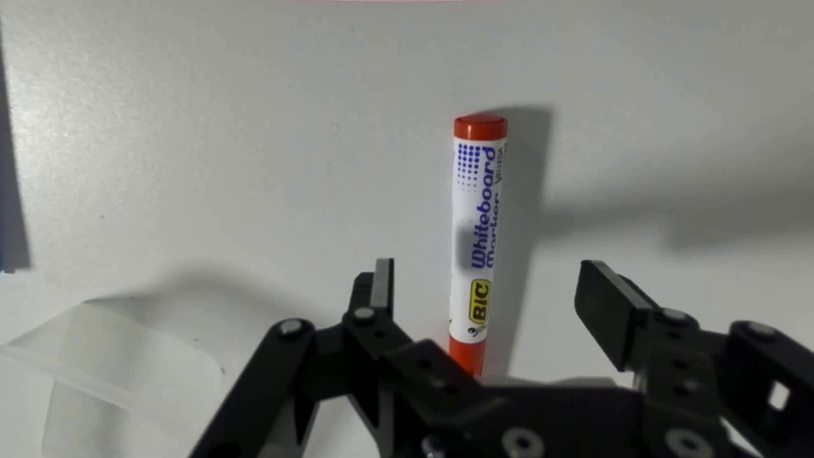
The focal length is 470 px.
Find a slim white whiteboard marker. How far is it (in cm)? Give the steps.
Pixel: (477, 242)
Edges: (452, 244), (496, 246)
Apparent span = √((496 - 452)² + (246 - 244)²) = 44 px
Physical span ≈ 1.9 cm
Distance = focal length × physical span / apparent span = 470 × 1.9 / 44 = 20.3 cm
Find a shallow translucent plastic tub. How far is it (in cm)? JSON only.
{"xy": [83, 381], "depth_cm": 25.8}
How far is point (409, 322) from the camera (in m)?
0.232
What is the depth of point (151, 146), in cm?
20.0
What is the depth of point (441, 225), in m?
0.209
